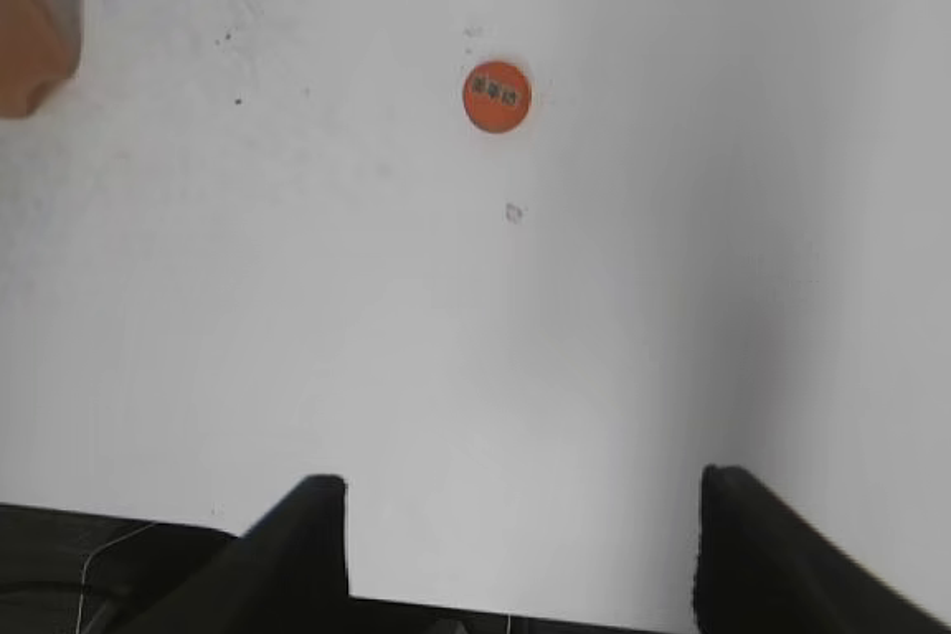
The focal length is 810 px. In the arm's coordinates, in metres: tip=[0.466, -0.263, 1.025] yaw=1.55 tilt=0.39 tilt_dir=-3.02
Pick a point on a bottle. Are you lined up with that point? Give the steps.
Bottle: pixel (38, 28)
Spot straight below the gripper: (545, 402)
Offset right in the picture: about -0.213 m
Offset up in the picture: about 0.159 m
Picture right, in the arm's axes = (cos(yaw), sin(yaw)) = (cos(1.55), sin(1.55)) = (0.021, 1.000)
Picture up, in the arm's axes = (-sin(yaw), cos(yaw)) = (-1.000, 0.021)
Move = offset right * picture right + offset up * picture up = -0.213 * (0.021, 1.000) + 0.159 * (-1.000, 0.021) = (-0.163, -0.210) m
Target = tip + move = (0.466, -0.263) + (-0.163, -0.210) = (0.303, -0.473) m
Distance to move = sqrt((-0.163)^2 + (-0.210)^2) = 0.266 m
Lined up (within 0.02 m)? 0.266 >= 0.02, so no
